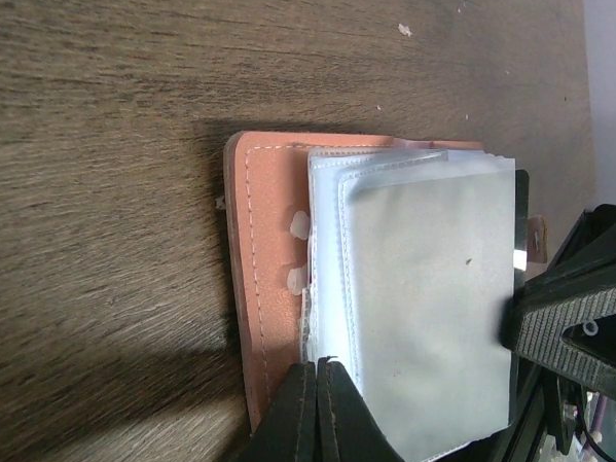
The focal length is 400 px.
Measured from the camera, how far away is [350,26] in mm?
124

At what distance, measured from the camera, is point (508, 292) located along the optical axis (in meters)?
0.119

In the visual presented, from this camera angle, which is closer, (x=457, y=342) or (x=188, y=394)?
(x=188, y=394)

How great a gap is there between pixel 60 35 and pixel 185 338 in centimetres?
5.6

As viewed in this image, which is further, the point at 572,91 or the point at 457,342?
the point at 572,91

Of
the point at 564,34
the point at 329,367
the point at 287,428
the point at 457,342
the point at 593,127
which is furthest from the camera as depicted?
the point at 593,127

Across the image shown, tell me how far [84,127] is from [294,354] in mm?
62

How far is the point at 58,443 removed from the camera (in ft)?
0.202

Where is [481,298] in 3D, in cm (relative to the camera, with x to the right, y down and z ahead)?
(5.0, 2.0, 11.4)

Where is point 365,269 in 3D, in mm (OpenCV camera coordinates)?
(14, 9, 97)

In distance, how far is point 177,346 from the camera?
0.253 feet

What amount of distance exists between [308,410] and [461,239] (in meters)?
0.063

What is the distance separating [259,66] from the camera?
0.314 ft

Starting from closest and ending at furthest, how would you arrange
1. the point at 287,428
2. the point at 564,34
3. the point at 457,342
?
1. the point at 287,428
2. the point at 457,342
3. the point at 564,34

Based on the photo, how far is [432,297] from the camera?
0.106 metres

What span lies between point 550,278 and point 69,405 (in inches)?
5.14

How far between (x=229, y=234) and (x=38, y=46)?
43mm

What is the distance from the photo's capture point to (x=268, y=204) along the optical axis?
0.279ft

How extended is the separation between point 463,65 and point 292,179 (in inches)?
5.69

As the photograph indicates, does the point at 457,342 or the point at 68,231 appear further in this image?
the point at 457,342

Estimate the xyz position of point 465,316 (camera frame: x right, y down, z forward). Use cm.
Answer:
(4.4, 2.4, 11.2)

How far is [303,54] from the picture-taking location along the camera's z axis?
10.7cm

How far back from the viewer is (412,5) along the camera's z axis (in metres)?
0.155
